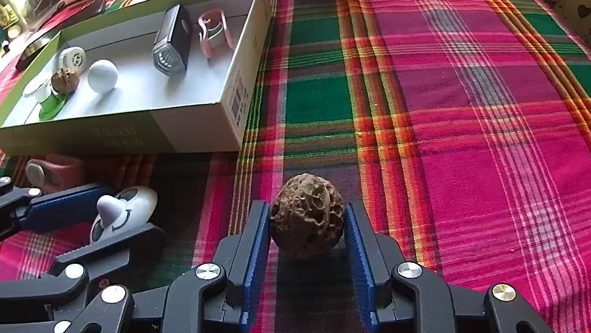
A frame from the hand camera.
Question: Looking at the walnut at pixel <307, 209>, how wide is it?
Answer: 1.0 in

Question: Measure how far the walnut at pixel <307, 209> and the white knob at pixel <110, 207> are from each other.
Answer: 3.5 in

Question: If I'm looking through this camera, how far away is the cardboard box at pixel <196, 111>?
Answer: 5.5 in

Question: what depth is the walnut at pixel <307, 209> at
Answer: 4.3 in

